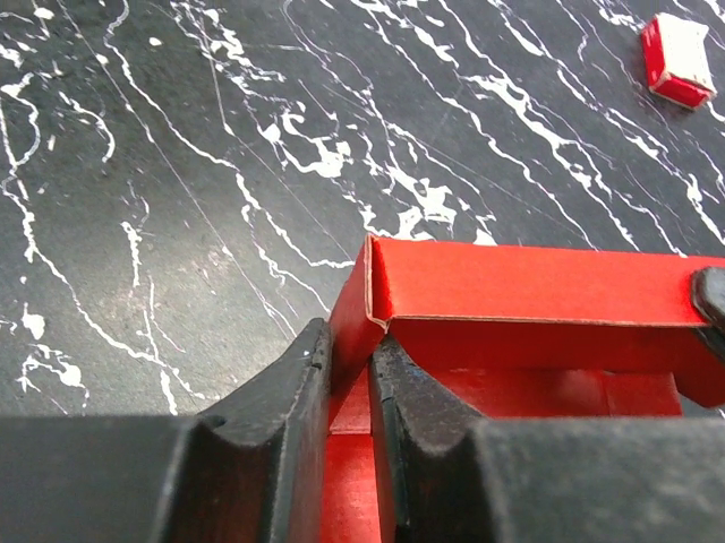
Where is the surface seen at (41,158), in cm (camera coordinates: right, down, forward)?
(-12.5, -4.4, 18.8)

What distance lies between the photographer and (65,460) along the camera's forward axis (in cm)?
3.2

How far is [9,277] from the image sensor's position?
16.5 centimetres

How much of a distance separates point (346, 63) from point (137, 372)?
188 mm

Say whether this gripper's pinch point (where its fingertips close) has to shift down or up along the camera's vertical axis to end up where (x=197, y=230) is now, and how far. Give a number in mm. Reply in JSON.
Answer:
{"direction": "up", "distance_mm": 35}

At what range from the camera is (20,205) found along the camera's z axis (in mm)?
177

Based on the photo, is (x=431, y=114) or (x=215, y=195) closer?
(x=215, y=195)

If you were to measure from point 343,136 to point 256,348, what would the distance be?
11.5cm

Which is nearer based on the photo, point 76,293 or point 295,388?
point 295,388

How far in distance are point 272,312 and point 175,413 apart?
0.05 meters

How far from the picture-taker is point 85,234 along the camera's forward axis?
0.18 m

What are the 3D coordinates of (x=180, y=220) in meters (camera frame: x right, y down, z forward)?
(-0.072, -0.020, 0.193)

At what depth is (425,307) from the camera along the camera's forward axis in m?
0.11

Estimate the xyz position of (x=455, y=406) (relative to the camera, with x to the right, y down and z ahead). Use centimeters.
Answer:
(1.6, 2.4, 8.5)

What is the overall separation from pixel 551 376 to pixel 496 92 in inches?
6.87

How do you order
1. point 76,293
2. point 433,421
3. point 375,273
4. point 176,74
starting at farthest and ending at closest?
point 176,74 > point 76,293 > point 375,273 > point 433,421

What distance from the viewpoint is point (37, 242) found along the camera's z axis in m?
0.17

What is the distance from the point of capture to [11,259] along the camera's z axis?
168 mm

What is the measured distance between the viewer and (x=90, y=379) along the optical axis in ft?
0.52

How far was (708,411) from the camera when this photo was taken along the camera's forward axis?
22.2cm

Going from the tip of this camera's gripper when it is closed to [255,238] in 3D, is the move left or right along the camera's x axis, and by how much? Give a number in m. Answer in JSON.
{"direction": "left", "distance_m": 0.039}

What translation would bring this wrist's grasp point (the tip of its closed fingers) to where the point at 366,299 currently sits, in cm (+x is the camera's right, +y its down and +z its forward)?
(0.5, -1.2, -3.2)

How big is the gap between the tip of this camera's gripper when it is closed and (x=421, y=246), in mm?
43

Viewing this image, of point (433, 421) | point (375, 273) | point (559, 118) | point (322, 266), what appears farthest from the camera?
point (559, 118)

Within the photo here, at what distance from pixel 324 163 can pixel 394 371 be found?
0.471ft

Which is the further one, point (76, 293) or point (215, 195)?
point (215, 195)

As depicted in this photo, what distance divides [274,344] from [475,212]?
0.12m
